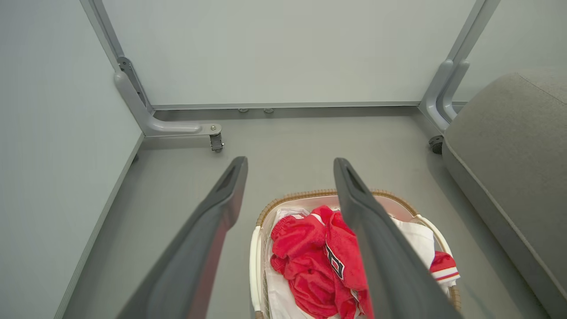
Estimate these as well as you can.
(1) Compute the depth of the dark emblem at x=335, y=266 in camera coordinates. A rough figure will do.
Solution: 13 in
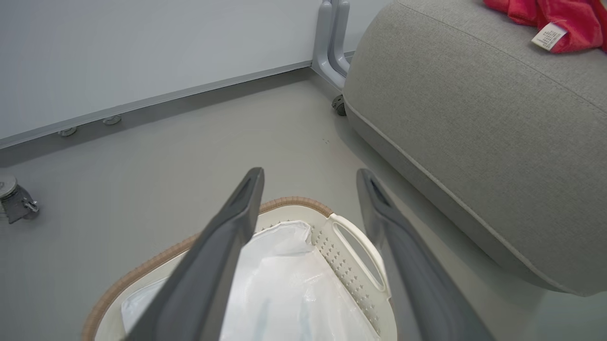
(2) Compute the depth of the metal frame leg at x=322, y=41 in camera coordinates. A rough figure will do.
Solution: 26 in
